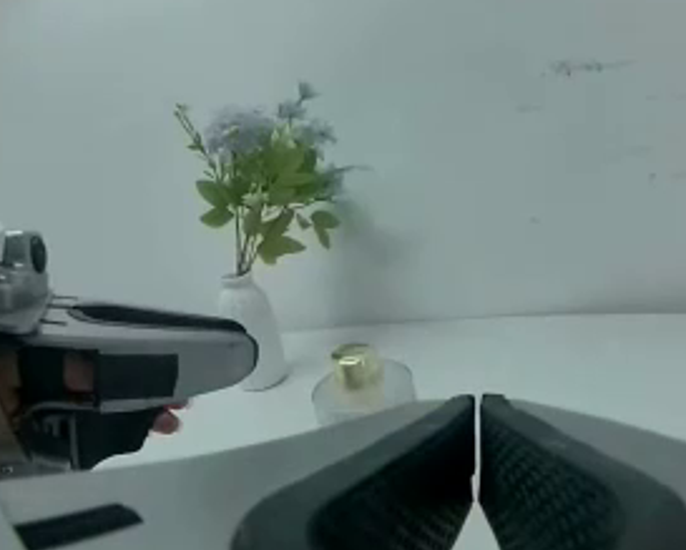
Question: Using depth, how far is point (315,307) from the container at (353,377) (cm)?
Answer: 37.0 cm

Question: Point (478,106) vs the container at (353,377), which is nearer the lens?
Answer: The container at (353,377)

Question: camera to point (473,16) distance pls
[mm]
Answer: 374 mm

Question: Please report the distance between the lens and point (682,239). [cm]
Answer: 32.6 cm

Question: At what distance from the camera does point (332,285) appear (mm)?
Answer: 573 mm

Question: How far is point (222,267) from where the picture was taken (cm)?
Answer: 67.4 cm

